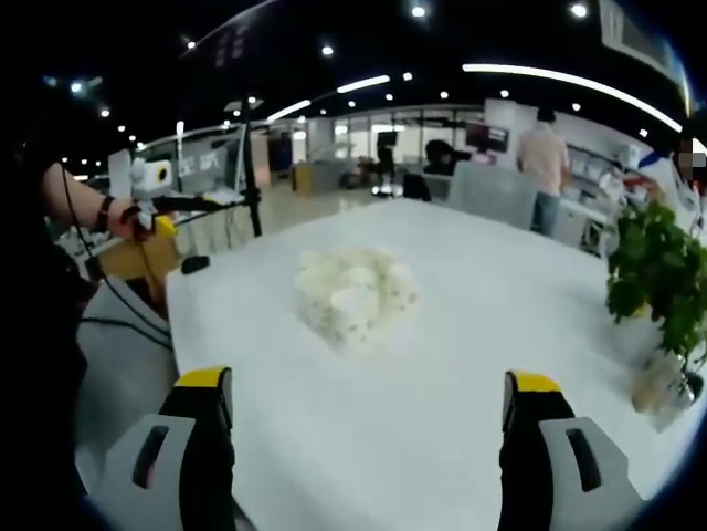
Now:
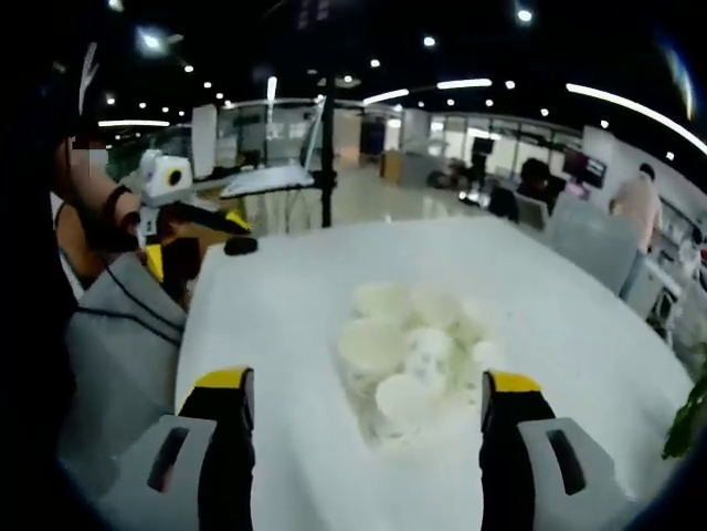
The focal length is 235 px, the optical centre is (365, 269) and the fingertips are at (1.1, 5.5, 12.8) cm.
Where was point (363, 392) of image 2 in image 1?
[323, 319]
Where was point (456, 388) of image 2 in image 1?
[387, 299]
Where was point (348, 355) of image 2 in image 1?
[303, 291]
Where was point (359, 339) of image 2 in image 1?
[310, 281]
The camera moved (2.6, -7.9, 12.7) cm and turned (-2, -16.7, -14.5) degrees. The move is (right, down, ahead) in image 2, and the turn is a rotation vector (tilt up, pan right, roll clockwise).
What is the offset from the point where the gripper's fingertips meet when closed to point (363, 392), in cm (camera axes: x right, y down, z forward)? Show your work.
In image 1: (323, 319)
Lens distortion: too large to triangulate
Depth by eye ≈ 24.6 cm
Right of the camera ≈ -0.2 cm
Down from the camera ≈ 14.2 cm
Offset = (right, down, depth) − fingertips = (-0.2, 14.2, 24.6) − (1.1, 5.5, 12.8) = (-1.3, 8.7, 11.8) cm
Between the fingers? no
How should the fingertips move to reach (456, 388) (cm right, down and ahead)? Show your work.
In image 1: (387, 299)
Lens distortion: too large to triangulate
Depth by eye ≈ 23.9 cm
Right of the camera ≈ 10.8 cm
Down from the camera ≈ 14.2 cm
Offset = (right, down, depth) − fingertips = (10.8, 14.2, 23.9) − (1.1, 5.5, 12.8) = (9.7, 8.7, 11.1) cm
Between the fingers? no
